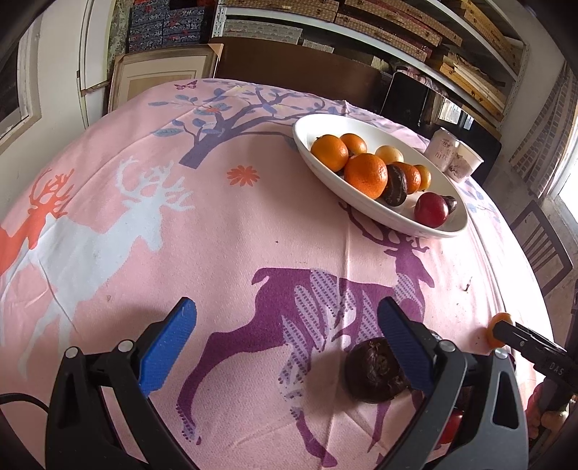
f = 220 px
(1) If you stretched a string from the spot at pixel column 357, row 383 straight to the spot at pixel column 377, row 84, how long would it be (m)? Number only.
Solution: 1.241
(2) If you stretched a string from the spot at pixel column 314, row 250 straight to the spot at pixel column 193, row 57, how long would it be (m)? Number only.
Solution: 1.159
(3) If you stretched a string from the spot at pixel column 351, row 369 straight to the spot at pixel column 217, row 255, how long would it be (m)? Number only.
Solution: 0.112
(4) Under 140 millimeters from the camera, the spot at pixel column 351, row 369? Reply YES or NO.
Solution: YES
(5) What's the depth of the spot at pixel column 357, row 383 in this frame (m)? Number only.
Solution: 0.095
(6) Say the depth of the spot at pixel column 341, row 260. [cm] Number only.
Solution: 16.9
